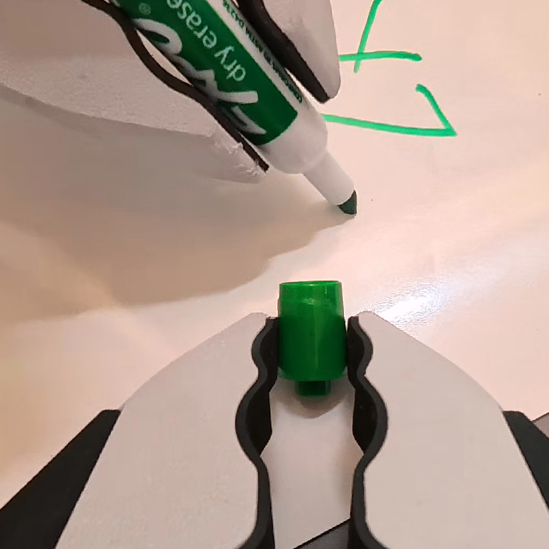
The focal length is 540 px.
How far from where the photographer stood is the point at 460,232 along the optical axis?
6.10 inches

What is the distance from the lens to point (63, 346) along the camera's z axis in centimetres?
15.7

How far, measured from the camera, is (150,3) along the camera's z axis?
105mm

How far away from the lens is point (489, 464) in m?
0.08

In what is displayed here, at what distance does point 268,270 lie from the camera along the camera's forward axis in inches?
6.23

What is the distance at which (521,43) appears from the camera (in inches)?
6.99
